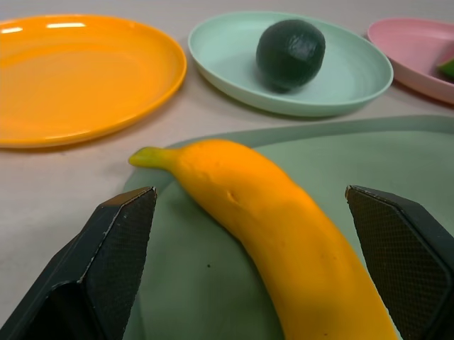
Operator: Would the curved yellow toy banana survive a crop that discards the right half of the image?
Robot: No.
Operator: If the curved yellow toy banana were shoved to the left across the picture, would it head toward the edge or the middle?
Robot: The middle.
